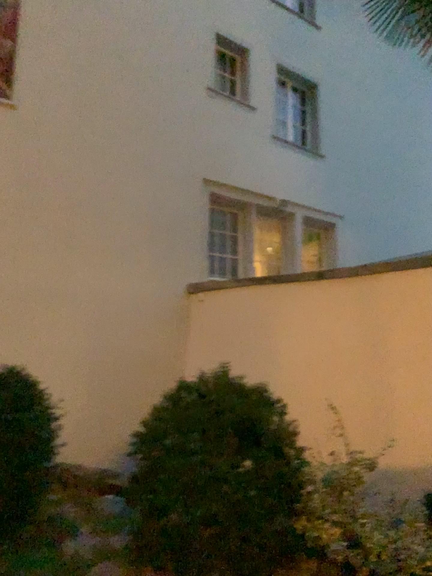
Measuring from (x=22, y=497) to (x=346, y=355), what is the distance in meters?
3.03

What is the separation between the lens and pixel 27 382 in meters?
2.77

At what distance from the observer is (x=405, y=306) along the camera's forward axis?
14.0 ft

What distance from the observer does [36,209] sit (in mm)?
4840

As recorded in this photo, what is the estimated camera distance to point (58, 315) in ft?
16.1

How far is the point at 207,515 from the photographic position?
88.3 inches

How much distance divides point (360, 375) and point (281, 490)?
238cm

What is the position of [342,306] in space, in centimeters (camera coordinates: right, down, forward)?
(123, 23, 467)

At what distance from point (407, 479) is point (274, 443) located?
2.17 metres

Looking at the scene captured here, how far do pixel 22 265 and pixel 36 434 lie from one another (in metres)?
2.41

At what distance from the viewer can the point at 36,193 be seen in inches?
191

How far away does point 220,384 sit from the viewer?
8.65ft

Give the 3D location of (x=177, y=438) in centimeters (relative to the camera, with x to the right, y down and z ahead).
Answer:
(-19, 80, 247)

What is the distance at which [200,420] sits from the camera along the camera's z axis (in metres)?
2.49

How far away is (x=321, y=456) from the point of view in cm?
446

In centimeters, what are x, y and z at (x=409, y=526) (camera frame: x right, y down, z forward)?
(89, 112, 222)

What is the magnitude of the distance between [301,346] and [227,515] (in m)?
2.82
